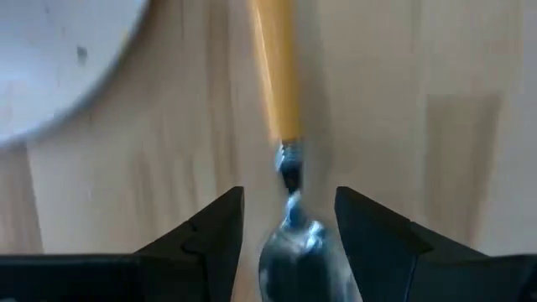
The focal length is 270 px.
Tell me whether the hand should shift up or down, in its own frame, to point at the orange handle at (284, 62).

up

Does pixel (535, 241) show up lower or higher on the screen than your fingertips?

lower

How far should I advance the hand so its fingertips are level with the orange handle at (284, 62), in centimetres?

2.3 centimetres

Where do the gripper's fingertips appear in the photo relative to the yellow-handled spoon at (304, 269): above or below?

above

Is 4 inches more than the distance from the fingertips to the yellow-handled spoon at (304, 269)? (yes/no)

yes

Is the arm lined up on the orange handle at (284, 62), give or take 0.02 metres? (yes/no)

no

